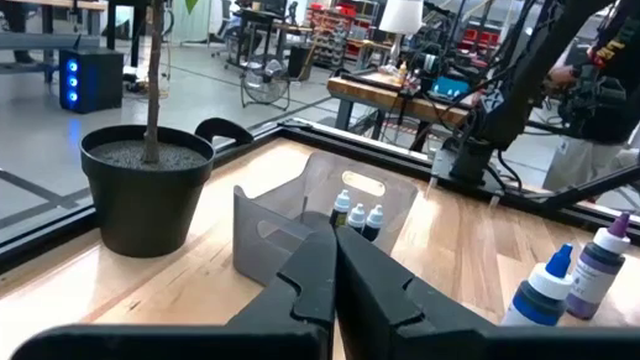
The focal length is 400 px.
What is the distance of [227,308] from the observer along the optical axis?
1.110 ft

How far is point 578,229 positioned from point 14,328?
0.759m

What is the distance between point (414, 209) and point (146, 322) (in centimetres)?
42.3

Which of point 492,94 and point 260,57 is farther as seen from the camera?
point 260,57

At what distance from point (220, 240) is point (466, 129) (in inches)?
18.96

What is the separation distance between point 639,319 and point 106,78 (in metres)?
3.285

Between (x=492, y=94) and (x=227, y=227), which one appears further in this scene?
(x=492, y=94)

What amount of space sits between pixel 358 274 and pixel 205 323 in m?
0.278

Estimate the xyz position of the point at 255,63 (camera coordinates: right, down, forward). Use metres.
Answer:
(-0.675, -1.203, 4.109)

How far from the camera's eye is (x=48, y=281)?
31.8 cm

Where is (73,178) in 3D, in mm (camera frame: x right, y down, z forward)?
(-1304, -7, 2046)

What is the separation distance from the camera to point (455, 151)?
81.4 centimetres

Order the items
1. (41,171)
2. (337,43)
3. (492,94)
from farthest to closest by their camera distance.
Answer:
(337,43) > (41,171) > (492,94)

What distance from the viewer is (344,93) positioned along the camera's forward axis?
143.4cm

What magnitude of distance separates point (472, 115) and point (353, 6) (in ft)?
13.826

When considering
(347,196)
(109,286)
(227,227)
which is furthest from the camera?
(347,196)

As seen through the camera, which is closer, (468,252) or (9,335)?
(9,335)

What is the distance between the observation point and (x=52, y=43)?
281.2cm

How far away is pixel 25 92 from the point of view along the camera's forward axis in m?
3.117

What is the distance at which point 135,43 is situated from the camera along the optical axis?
11.228 feet

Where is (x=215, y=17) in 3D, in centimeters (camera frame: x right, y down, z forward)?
(-121.2, -187.5, 455.7)

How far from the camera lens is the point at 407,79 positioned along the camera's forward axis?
1487mm

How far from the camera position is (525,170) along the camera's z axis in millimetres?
2957
